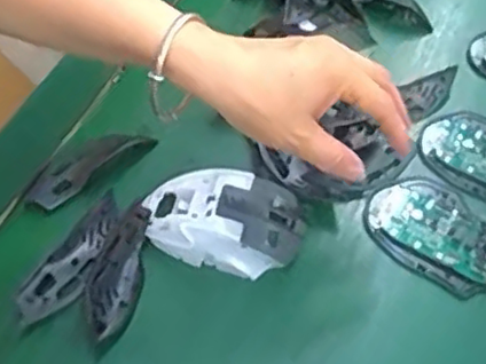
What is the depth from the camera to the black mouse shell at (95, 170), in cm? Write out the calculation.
Edge pixels: (28, 204), (149, 137)
Physical size across the view ≈ 10.4 cm
Apparent size = sqrt((149 - 28)^2 + (204 - 137)^2) = 138 px
Focal length ≈ 740 px
Distance = focal length * physical size / apparent size = 740 * 10.4 / 138 = 55.8 cm
